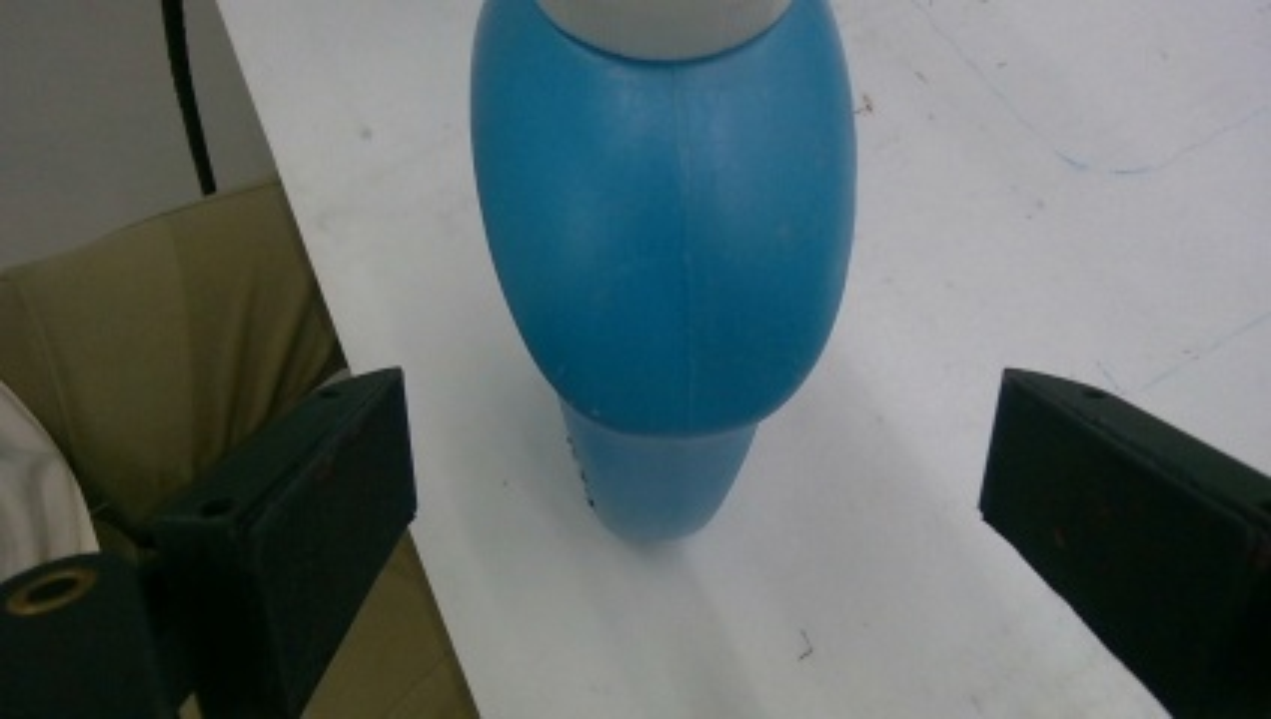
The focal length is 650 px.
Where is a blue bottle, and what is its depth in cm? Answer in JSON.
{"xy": [669, 169], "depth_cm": 7.3}
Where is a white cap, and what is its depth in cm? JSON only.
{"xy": [645, 34], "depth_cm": 6.8}
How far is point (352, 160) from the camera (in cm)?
28.5
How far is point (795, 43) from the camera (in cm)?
7.4
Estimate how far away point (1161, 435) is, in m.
0.07
